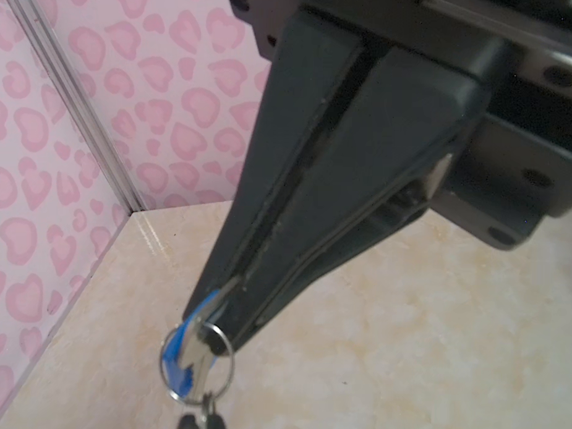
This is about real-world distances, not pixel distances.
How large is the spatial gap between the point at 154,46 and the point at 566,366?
63.6 centimetres

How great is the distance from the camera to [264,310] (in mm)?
107

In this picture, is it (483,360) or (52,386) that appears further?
(52,386)

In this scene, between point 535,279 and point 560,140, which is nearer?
point 560,140

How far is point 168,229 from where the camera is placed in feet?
2.400

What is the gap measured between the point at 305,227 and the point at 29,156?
68.0 centimetres

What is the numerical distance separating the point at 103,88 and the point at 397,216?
720 millimetres

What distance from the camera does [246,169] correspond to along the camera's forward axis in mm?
105

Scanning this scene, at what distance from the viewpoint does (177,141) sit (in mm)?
762

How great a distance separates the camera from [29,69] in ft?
2.057

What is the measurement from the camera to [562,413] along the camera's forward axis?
1.285ft

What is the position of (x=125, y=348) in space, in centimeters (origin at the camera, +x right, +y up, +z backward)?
(-22.3, -17.2, -54.4)

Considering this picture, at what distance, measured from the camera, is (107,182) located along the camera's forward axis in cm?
79.5

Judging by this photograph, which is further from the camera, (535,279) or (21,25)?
(21,25)

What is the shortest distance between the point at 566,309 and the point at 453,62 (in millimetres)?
444

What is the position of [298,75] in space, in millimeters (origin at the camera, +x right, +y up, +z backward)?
(2, 31, -100)

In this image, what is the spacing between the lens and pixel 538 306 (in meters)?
0.465
